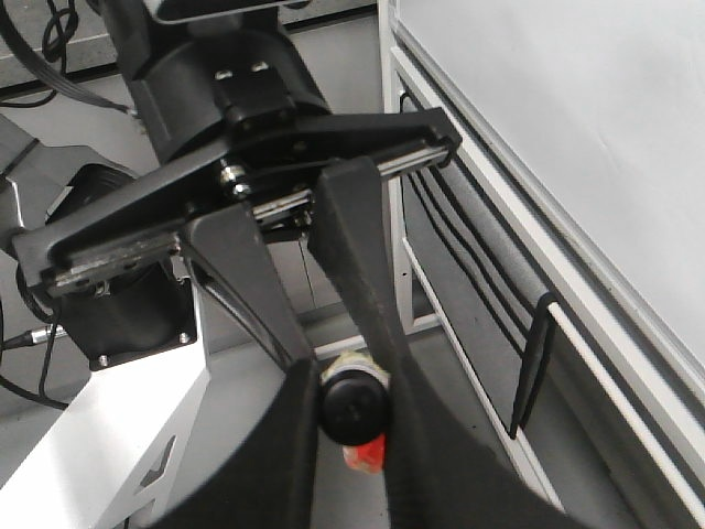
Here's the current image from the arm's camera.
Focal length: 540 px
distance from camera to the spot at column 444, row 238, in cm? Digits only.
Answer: 72.5
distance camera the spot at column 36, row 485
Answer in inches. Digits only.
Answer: 17.2
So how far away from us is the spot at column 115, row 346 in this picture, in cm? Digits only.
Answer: 45.6
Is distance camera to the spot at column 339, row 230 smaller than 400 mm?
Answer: Yes
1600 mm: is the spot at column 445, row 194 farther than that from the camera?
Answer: No
